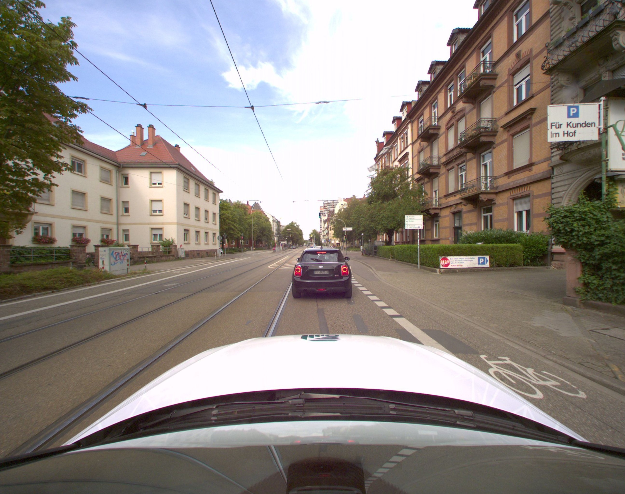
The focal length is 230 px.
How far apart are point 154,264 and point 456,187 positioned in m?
25.6

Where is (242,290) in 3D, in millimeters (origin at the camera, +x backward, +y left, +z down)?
(-8240, 2634, 1568)

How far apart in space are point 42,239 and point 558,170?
32.6 metres

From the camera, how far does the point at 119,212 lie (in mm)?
24892

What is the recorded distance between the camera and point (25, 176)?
8.54m

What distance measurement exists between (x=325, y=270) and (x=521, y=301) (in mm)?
4947

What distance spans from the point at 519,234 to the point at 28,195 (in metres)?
21.8

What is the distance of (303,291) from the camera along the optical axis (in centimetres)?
643

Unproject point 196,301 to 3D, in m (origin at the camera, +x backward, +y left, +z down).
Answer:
(-6.63, 3.41, 1.57)

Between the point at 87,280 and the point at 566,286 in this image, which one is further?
the point at 87,280

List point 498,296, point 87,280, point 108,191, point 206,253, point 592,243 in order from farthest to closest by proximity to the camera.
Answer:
point 206,253 > point 108,191 > point 87,280 > point 498,296 > point 592,243

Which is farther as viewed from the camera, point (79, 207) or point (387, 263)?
point (79, 207)

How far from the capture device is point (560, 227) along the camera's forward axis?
5.16 metres

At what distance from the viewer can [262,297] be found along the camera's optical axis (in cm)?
704

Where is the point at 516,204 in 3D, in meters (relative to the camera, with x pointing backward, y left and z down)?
(-13.60, -11.62, -2.38)

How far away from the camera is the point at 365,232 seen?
21.8 m

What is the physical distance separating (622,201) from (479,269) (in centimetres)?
665

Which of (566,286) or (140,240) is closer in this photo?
(566,286)

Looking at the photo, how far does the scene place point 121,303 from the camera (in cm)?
671

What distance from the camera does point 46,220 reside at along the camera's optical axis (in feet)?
59.1

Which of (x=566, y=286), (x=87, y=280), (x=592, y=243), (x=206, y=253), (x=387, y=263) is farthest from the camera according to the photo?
(x=206, y=253)

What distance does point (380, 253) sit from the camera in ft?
73.4

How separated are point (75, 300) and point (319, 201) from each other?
3192 centimetres
